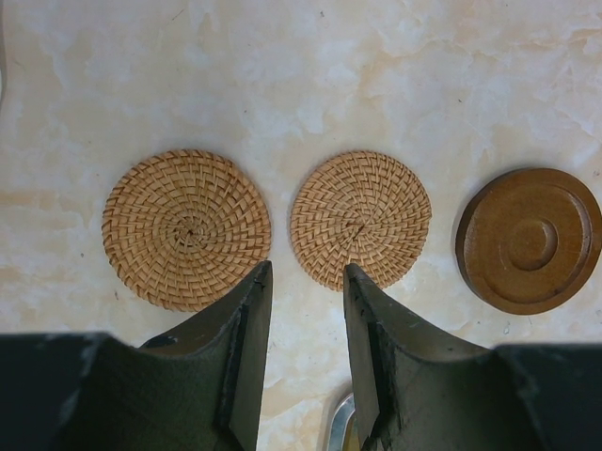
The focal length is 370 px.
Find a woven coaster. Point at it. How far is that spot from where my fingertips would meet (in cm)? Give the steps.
Where the fingertips would meet: at (308, 273), depth: about 14.9 cm
Woven coaster: at (186, 230), depth: about 24.1 cm
Ahead = object depth - fingertip depth = 24.1 - 14.9 = 9.2 cm
Right of the fingertips: about -7.9 cm
Down from the fingertips: about -1.6 cm
Straight-line distance = sqrt(ahead^2 + right^2 + down^2) = sqrt(9.2^2 + (-7.9)^2 + (-1.6)^2) = 12.2 cm
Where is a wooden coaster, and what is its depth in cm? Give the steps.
Position in the image: (530, 237)
Edges: (529, 169), (529, 314)
Span in the image = 314 - 169 = 145 px
Physical span: about 10.8 cm
Depth = focal length * physical span / span in the image = 370 * 10.8 / 145 = 27.6 cm
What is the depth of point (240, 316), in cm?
9.2
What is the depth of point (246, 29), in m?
0.229
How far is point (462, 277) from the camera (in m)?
0.274
